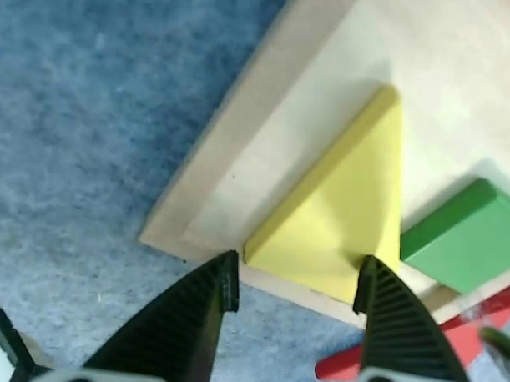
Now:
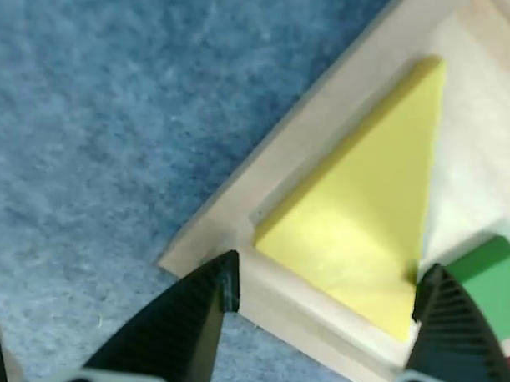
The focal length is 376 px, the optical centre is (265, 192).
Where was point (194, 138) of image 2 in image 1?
[148, 108]
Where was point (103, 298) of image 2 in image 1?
[96, 275]
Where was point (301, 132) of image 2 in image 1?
[261, 87]
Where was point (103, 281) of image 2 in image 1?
[91, 260]
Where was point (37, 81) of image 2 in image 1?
out of view
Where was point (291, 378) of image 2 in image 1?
[294, 326]
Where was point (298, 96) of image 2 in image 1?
[252, 46]
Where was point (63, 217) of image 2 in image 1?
[33, 204]
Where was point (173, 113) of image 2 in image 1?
[117, 84]
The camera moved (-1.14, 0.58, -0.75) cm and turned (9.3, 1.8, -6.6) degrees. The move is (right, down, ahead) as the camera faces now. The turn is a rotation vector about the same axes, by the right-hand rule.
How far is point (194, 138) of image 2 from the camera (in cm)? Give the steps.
Match in image 1: (148, 108)
Lens distortion: small
Corrected for the turn = (148, 108) rotated by (-9.3, -1.8, 6.6) degrees = (145, 156)
Disparity in x = 145 - 194 = -49 px
Pixels from centre = 145 - 265 = -120 px
Depth = (focal length * move right - pixels from centre * move ahead) / disparity = (376 * (-1.14) - (-120) * (-0.75)) / (-49) = (-428.64 - 90) / (-49) = -518.64 / (-49) = 10.6 cm
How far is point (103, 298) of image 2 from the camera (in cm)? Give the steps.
Match in image 1: (96, 275)
Lens distortion: small
Corrected for the turn = (96, 275) rotated by (-9.3, -1.8, 6.6) degrees = (61, 321)
Disparity in x = 61 - 103 = -42 px
Pixels from centre = 61 - 265 = -204 px
Depth = (focal length * move right - pixels from centre * move ahead) / disparity = (376 * (-1.14) - (-204) * (-0.75)) / (-42) = (-428.64 - 153) / (-42) = -581.64 / (-42) = 13.8 cm
